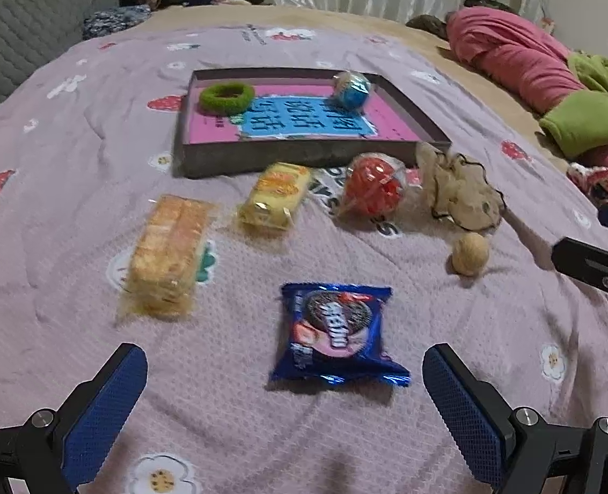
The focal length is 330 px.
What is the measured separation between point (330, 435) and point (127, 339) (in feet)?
0.416

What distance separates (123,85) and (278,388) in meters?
0.516

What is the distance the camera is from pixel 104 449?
0.068 meters

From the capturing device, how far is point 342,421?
0.154m

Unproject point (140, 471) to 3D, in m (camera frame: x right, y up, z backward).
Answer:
(-0.078, -0.109, -0.119)

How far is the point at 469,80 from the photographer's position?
0.735 metres

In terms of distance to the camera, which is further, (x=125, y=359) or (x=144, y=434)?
(x=144, y=434)

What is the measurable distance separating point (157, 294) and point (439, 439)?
183 millimetres

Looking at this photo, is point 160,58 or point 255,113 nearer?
point 255,113

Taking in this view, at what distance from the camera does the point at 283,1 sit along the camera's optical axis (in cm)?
196.4

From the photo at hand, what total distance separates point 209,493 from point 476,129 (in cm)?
56.9

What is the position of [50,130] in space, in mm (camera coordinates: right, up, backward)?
(-341, 161, -331)

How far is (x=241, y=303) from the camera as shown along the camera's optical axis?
204mm

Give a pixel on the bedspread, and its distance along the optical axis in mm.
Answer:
(25, 259), 192 mm

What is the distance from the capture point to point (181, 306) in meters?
0.194

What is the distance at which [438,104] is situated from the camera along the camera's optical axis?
511mm

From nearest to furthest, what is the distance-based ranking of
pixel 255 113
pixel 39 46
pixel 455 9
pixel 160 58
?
pixel 255 113 → pixel 160 58 → pixel 39 46 → pixel 455 9

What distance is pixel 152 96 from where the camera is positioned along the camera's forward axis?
1.363ft
